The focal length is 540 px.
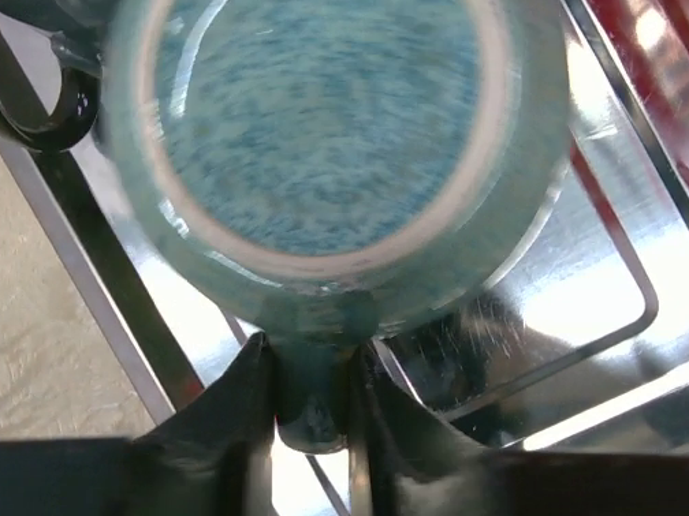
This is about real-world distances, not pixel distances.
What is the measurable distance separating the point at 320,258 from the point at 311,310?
0.01 m

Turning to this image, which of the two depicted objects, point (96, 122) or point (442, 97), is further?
point (96, 122)

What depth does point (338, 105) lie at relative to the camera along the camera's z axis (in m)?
0.10

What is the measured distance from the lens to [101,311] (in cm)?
20.3

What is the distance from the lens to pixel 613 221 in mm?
180

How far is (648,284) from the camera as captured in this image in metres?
0.18

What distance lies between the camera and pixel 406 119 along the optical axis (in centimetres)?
9.9

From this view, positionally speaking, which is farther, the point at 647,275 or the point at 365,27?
the point at 647,275

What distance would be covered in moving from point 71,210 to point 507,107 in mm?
164

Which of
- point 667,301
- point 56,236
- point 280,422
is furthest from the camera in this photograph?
point 56,236

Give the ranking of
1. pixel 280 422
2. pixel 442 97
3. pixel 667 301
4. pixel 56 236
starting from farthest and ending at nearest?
pixel 56 236
pixel 667 301
pixel 280 422
pixel 442 97

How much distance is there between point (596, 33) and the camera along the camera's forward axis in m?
0.18

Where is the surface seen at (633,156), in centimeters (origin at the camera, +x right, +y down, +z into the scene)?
(9.3, -3.3, 17.8)

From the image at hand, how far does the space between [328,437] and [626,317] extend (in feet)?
0.38

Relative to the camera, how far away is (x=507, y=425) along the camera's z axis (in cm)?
18.9

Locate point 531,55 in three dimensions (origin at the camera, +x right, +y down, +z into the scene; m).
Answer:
(0.034, -0.037, 0.101)

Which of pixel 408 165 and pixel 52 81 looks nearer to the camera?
pixel 408 165

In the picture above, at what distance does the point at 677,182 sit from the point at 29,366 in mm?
247

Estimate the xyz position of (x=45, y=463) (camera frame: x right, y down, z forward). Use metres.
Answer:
(-0.019, 0.013, 0.032)

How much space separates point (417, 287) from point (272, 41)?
53mm

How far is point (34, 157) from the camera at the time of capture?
19.8cm

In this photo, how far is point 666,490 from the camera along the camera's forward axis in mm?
32

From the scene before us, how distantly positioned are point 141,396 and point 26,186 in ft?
0.30
